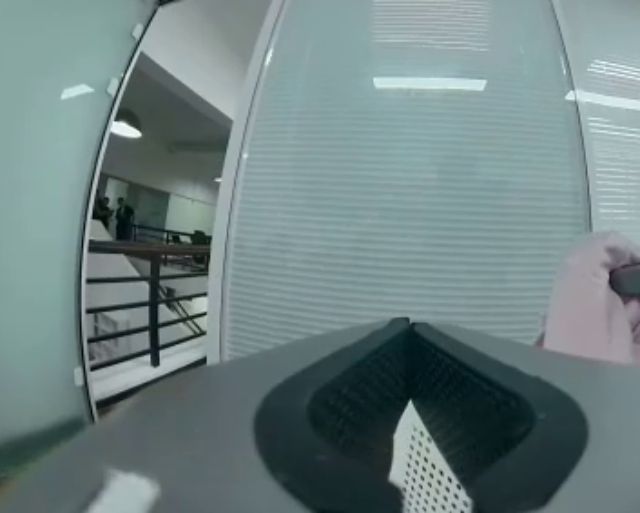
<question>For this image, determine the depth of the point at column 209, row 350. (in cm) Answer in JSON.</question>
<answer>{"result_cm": 92.5}</answer>
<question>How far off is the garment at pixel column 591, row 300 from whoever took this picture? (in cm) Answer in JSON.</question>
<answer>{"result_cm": 17.4}</answer>
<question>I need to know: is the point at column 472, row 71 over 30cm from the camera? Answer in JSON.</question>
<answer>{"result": true}</answer>
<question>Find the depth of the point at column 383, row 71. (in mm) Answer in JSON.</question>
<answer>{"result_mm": 731}</answer>
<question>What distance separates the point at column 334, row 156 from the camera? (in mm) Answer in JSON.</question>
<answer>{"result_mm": 789}</answer>
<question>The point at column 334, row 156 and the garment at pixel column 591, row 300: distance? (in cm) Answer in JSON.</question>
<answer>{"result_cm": 73.7}</answer>
